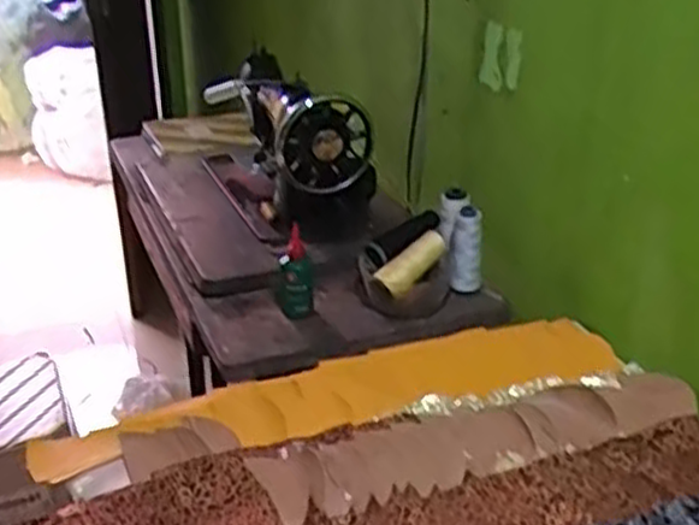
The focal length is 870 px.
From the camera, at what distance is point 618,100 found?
0.973 metres

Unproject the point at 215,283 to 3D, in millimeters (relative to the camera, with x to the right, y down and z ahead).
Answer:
(-179, 28, 1169)

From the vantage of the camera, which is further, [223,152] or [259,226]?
[223,152]

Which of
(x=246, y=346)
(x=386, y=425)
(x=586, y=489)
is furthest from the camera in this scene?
(x=246, y=346)

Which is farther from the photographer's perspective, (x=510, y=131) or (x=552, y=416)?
(x=510, y=131)

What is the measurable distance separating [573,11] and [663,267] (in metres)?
0.315

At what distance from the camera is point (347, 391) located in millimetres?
949

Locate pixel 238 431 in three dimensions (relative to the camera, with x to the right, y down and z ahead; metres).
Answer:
(-0.112, 0.171, 0.883)

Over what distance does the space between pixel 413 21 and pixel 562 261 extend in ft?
1.927

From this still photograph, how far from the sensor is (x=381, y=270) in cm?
113.2

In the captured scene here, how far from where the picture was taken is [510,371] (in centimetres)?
100.6

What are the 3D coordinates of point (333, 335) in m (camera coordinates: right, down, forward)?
(-0.020, 0.093, 1.121)

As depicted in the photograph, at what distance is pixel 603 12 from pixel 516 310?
428 millimetres

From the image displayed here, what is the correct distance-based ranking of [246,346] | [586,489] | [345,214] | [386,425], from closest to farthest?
[586,489]
[386,425]
[246,346]
[345,214]

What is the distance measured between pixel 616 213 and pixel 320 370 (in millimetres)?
377

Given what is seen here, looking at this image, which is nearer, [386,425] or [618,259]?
[386,425]

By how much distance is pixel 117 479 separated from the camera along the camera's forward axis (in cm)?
86.0

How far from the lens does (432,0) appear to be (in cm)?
127.5

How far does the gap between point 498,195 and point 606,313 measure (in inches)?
11.33

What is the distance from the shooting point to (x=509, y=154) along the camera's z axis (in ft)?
3.995

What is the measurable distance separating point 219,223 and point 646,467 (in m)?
0.733

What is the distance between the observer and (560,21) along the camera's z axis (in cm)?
104.7

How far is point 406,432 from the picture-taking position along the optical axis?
2.914 feet
